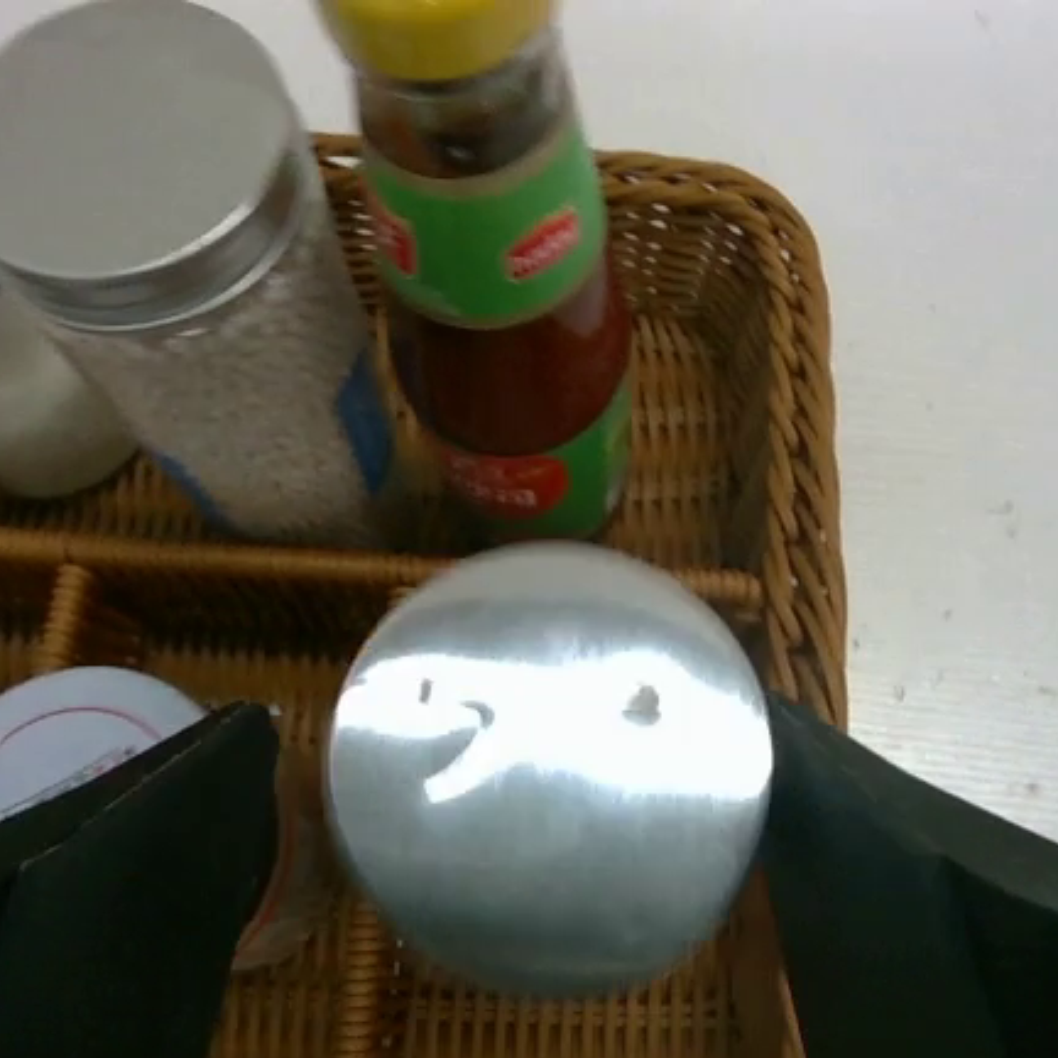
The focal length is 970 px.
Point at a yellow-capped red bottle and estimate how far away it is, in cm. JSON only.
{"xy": [498, 319], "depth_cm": 16.8}
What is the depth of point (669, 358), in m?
0.304
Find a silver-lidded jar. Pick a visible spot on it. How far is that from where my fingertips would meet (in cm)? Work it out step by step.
Where the fingertips would meet: pixel (505, 721), depth ≈ 14.9 cm
Silver-lidded jar: pixel (547, 846), depth ≈ 11.2 cm
Ahead = object depth − fingertip depth = 11.2 − 14.9 = -3.7 cm
Right of the fingertips ≈ 0.6 cm
Down from the fingertips ≈ 1.0 cm
Straight-line distance = √(ahead² + right² + down²) = √((-3.7)² + 0.6² + 1.0²) = 3.9 cm
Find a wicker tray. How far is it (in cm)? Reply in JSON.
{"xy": [799, 466], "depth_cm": 24.0}
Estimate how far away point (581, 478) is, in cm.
23.1
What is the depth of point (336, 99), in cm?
35.8
